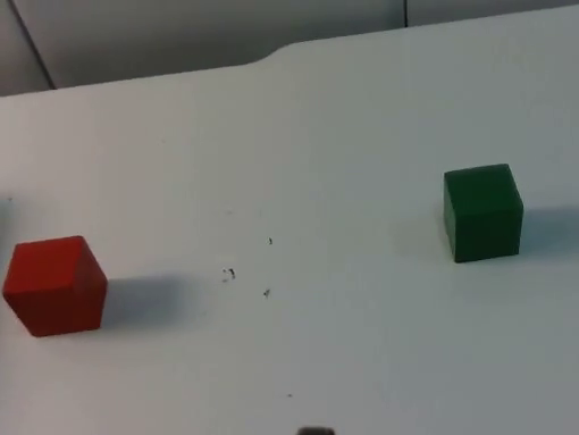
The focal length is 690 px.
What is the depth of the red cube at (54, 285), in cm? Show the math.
Real span ~ 6.9 cm
Endpoints: (49, 240), (60, 334)
Apparent span = sqrt((60 - 49)**2 + (334 - 240)**2) = 95 px
Distance from the camera = focal length * real span / apparent span = 690 * 6.9 / 95 = 50.1 cm
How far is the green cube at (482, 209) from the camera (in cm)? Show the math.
Real span ~ 6.9 cm
Endpoints: (476, 167), (490, 257)
Apparent span = sqrt((490 - 476)**2 + (257 - 167)**2) = 91 px
Distance from the camera = focal length * real span / apparent span = 690 * 6.9 / 91 = 52.3 cm
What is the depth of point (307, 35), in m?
0.79
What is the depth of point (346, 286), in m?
0.52
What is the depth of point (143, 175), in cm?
62.9
